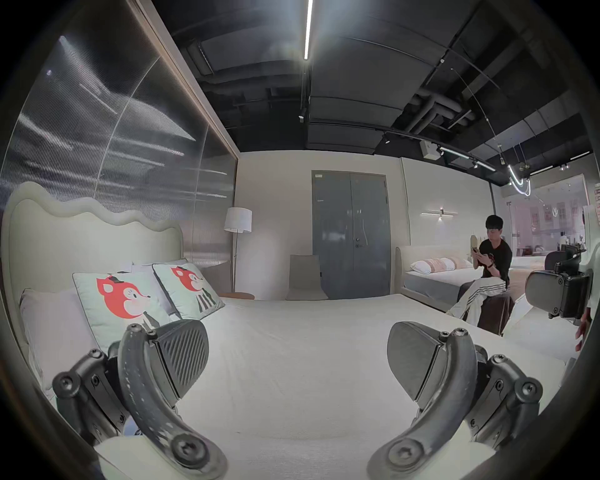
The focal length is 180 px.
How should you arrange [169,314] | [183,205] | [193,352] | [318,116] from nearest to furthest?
[193,352]
[169,314]
[183,205]
[318,116]

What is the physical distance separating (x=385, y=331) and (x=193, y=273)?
119.7 centimetres

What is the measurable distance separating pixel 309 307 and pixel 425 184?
362.2cm

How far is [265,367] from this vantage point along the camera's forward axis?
1.657 feet

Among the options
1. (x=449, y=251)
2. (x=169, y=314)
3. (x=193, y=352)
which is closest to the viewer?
(x=193, y=352)

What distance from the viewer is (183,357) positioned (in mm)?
74

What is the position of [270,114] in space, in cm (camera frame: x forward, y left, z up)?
(311.9, 63.6, 265.4)

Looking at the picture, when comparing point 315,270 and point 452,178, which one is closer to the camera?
point 315,270

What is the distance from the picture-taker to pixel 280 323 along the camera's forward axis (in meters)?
0.908

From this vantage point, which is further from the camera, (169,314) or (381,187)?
(381,187)

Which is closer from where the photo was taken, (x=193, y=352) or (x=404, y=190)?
(x=193, y=352)

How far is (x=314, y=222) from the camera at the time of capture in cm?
300.1

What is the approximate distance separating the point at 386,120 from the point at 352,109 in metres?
0.579

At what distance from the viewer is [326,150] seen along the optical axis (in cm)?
308.9

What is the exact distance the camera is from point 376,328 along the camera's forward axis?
780 mm

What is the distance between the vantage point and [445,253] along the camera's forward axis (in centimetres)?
272.3

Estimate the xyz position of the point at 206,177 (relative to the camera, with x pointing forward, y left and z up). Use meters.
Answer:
(1.983, 1.211, 0.799)

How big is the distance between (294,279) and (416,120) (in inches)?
149.16

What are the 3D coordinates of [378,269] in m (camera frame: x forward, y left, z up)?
(2.996, -1.408, -0.548)

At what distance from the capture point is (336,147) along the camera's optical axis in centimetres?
298.3

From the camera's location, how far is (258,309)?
3.746 feet

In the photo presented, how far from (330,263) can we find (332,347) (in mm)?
2352

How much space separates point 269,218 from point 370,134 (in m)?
2.249
